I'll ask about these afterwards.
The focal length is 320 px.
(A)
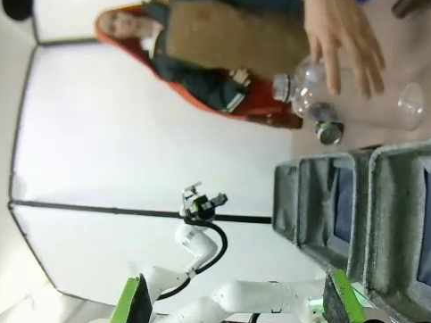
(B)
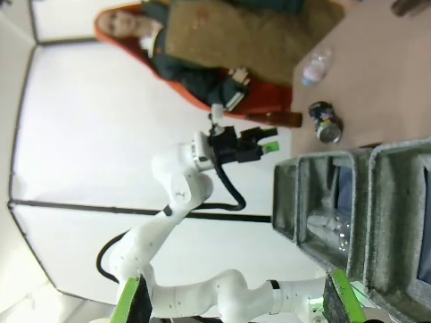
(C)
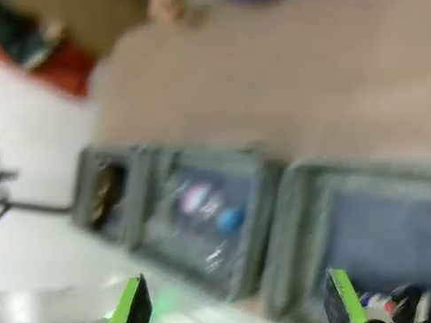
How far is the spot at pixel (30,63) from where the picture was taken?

103 centimeters

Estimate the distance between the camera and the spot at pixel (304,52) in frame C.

52 centimeters

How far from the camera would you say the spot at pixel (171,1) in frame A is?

115 centimeters

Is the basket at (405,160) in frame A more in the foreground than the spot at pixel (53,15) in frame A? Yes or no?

yes

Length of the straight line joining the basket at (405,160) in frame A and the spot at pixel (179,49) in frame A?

103 centimeters

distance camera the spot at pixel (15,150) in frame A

156 centimeters

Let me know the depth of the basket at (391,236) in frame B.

41 centimeters

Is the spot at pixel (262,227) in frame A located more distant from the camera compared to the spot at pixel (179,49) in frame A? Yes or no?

yes

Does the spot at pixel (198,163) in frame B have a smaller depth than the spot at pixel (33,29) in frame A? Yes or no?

yes

